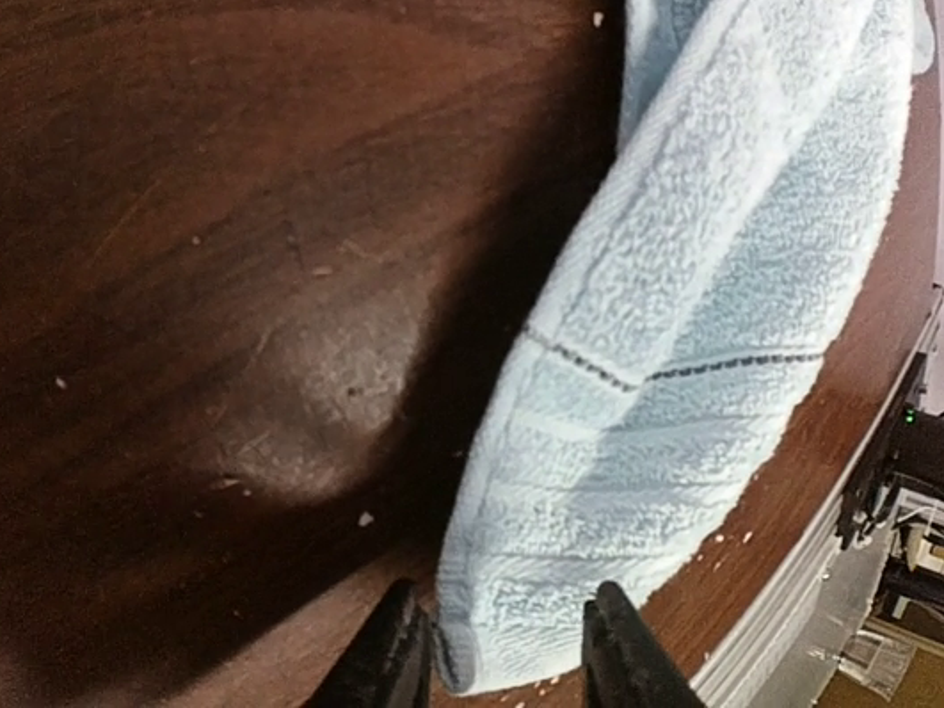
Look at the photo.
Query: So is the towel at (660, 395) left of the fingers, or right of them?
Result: right
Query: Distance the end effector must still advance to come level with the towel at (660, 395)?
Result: 4.4 cm
